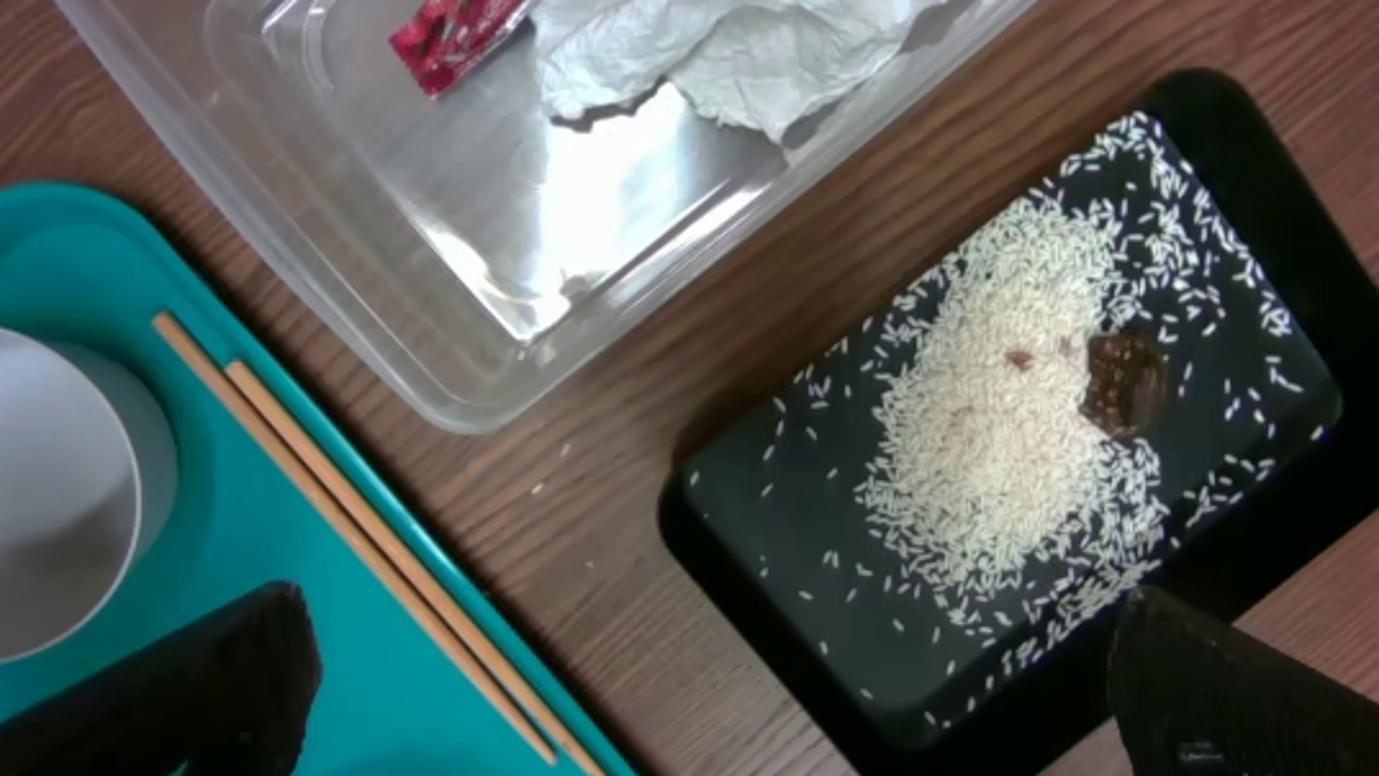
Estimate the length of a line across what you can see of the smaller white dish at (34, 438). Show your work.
Actual span ≈ 11.2 cm
Opposite edges: (35, 343), (35, 651)
Span in the image = 651 - 343 = 308 px
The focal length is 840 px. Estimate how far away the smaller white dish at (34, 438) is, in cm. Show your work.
Depth = focal length · actual span / span in the image = 840 · 11.2 / 308 = 30.5 cm
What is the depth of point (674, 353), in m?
0.342
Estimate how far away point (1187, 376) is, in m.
0.353
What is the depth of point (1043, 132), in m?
0.342
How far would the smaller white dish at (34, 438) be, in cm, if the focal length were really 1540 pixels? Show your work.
Depth = focal length · actual span / span in the image = 1540 · 11.2 / 308 = 56.0 cm
